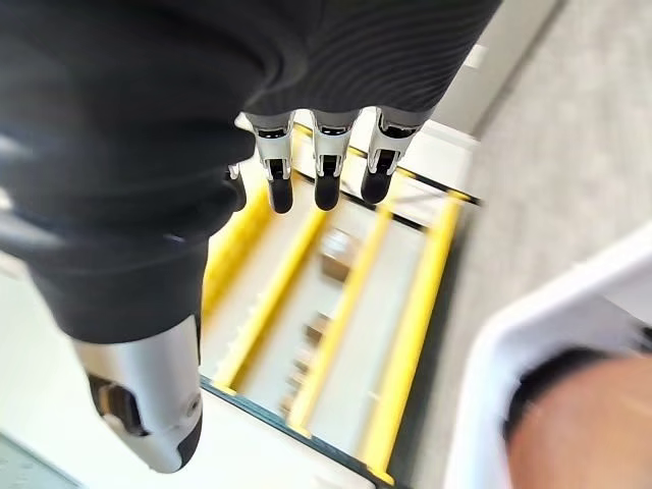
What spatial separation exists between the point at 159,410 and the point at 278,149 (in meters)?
0.113

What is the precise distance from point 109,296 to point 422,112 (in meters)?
0.096

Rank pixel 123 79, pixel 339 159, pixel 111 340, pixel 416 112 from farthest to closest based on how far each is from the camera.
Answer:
1. pixel 339 159
2. pixel 416 112
3. pixel 111 340
4. pixel 123 79

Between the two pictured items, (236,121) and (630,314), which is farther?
(630,314)

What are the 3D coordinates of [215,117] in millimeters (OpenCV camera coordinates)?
(-15, -23, 52)

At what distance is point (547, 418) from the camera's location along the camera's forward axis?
0.633ft

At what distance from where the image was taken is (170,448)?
0.260ft

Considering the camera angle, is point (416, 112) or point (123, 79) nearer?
point (123, 79)

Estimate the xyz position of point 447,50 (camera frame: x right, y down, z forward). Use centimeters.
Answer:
(2.8, -4.4, 6.7)

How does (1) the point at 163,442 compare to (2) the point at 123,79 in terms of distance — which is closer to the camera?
(2) the point at 123,79

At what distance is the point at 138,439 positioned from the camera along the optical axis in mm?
73

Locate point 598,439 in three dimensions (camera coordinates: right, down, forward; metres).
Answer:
(0.150, 0.093, 0.166)

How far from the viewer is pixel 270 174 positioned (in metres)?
0.165

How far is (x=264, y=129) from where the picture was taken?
0.436 feet

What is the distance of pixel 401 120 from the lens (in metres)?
0.113

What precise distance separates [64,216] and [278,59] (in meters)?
0.042

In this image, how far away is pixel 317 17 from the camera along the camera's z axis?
5.5 centimetres

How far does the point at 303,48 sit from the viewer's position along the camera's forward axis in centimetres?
5.9

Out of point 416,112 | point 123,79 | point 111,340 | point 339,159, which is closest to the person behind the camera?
point 123,79

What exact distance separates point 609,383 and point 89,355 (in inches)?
9.20

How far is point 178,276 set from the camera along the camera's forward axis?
0.061 m

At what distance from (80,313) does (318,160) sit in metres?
0.133
